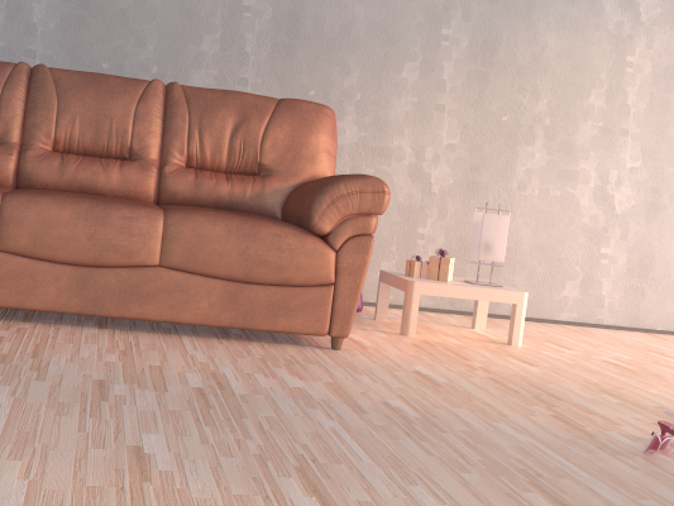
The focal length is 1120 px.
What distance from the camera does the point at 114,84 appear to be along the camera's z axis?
4658mm

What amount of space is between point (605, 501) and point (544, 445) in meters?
0.50

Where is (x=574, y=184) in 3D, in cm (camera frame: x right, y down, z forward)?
(129, -37, 612)

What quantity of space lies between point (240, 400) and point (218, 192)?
171 centimetres

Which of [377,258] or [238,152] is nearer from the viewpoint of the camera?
[238,152]

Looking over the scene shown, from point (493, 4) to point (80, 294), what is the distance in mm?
3038

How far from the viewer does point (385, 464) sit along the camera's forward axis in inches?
96.7

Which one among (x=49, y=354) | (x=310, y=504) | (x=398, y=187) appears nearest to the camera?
(x=310, y=504)

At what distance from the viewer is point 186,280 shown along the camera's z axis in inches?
157

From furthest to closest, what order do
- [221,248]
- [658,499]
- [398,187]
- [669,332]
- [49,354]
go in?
[669,332]
[398,187]
[221,248]
[49,354]
[658,499]

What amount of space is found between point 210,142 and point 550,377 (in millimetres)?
1693

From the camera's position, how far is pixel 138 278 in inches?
155

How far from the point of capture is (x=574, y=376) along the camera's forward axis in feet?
13.7

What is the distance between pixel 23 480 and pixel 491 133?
4.34 metres

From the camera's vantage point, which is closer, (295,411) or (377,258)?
(295,411)

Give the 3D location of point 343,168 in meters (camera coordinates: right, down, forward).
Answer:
(0.03, -0.44, 5.85)

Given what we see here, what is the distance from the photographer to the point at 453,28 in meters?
5.91

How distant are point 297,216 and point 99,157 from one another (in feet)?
3.02

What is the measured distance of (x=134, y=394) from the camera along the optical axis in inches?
114

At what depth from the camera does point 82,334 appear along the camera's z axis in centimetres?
380

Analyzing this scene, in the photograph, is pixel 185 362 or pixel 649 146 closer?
pixel 185 362

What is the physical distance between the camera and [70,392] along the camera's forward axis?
111 inches

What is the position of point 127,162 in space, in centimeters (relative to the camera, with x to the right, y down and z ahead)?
(-85, -37, 455)
